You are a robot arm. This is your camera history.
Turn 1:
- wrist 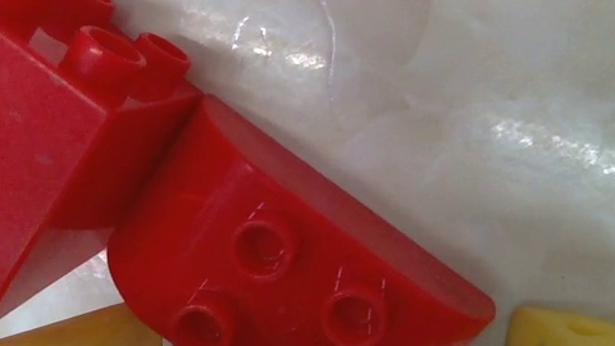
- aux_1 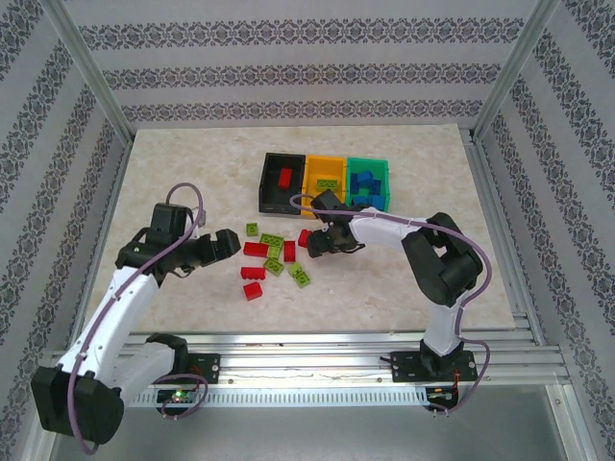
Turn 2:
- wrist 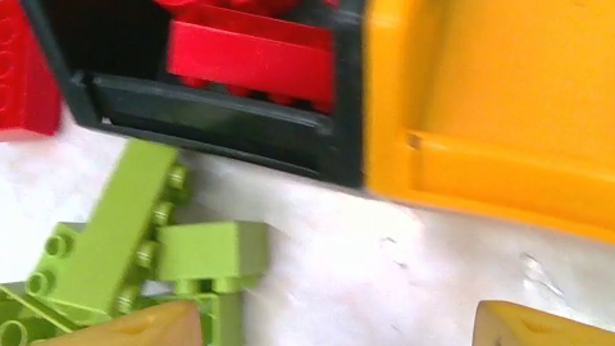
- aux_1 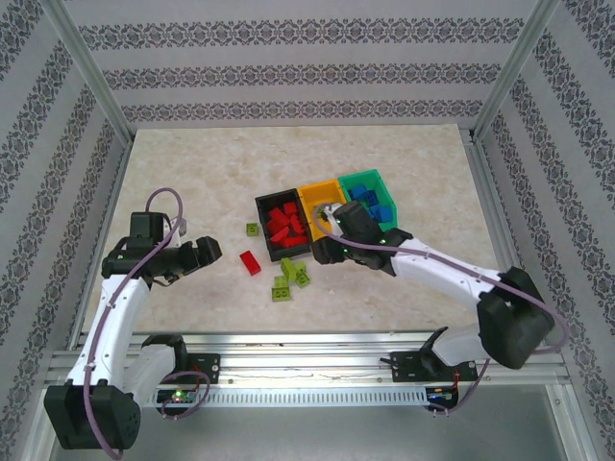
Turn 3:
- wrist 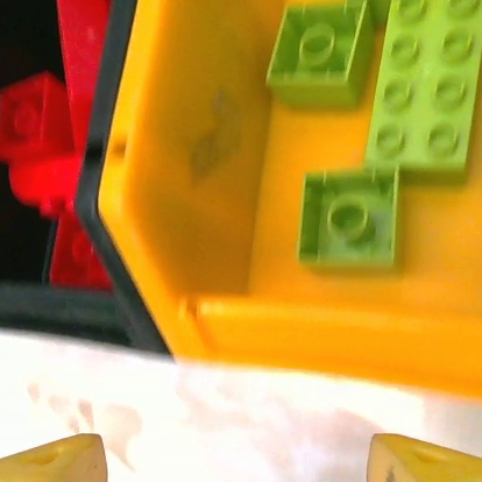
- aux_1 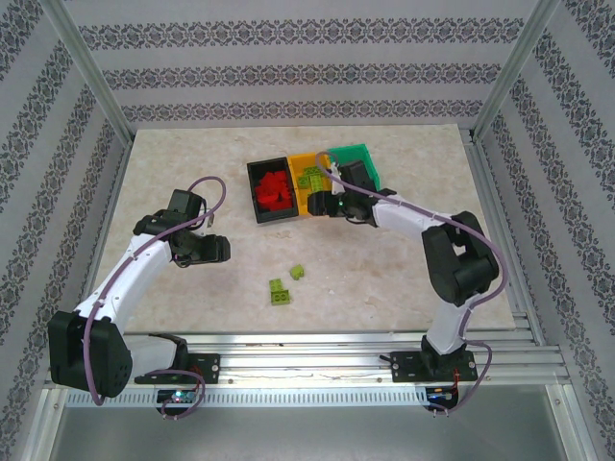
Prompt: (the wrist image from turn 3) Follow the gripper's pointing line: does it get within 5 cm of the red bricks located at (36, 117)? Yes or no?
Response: no

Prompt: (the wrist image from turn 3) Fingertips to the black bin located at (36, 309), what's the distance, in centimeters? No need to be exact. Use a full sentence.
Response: Measured at the fingertips, my distance to the black bin located at (36, 309) is 13 cm.

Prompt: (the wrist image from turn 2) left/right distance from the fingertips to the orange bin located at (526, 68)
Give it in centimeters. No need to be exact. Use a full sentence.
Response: The lateral shift required before the jaws line up with the orange bin located at (526, 68) is 7 cm right.

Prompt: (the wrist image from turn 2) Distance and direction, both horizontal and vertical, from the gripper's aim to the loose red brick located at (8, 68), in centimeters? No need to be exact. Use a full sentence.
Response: To face the loose red brick located at (8, 68) head-on, the hand should translate 15 cm left and 0 cm up.

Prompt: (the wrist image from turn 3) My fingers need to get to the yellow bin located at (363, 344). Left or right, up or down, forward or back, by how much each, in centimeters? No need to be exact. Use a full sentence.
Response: The end effector reaches the yellow bin located at (363, 344) with its fingertips after moving 4 cm right, 0 cm up and 4 cm forward.

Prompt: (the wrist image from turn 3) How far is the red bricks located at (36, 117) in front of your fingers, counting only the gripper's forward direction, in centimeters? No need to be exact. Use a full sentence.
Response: Counting only the direction the gripper points, the red bricks located at (36, 117) are ahead of the jaw tips by 15 cm.

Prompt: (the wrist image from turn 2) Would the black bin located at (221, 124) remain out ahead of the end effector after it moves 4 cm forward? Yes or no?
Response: yes

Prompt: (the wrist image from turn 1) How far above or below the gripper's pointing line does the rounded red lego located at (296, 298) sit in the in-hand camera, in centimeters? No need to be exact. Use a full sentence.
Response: In the wrist camera image, the vertical offset of the rounded red lego located at (296, 298) from the gripper's pointing line is 2 cm up.

